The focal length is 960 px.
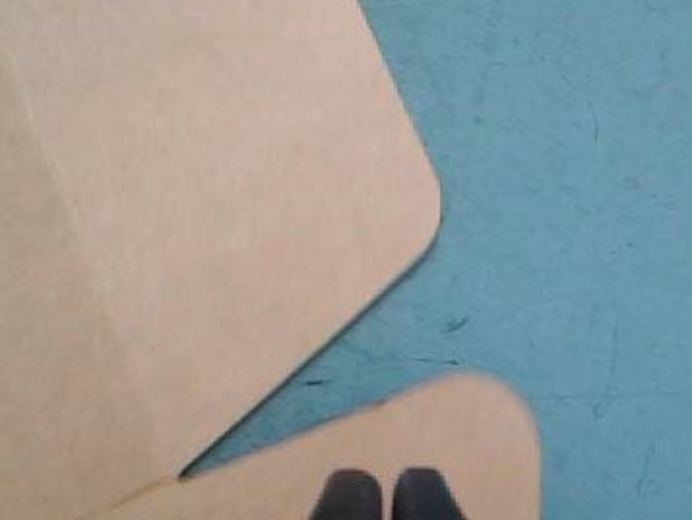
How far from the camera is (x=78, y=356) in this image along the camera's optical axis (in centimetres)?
25.0

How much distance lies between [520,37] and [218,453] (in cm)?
15.3

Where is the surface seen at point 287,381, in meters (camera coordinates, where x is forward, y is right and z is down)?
(0.262, -0.016, 0.033)

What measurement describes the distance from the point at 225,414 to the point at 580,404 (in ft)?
0.327

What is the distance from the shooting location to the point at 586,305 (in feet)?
0.905

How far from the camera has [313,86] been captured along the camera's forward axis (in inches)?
10.99

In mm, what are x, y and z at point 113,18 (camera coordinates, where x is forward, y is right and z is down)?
(278, -66, -69)

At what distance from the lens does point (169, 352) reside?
0.254m

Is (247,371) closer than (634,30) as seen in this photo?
Yes

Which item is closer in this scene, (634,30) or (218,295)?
(218,295)

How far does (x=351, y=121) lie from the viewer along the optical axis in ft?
0.917

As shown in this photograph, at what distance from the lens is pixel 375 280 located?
27.9 centimetres

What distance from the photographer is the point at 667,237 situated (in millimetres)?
280

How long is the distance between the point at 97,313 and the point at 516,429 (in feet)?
0.392

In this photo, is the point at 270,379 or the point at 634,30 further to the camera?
the point at 634,30

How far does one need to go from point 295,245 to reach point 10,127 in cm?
8.3

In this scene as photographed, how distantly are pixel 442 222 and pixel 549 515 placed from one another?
0.291ft

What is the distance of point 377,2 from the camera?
298 mm

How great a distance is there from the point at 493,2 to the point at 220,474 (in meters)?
0.163

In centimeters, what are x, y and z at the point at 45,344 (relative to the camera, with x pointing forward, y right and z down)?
(25.0, -7.8, 2.2)

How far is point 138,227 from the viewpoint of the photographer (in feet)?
0.857
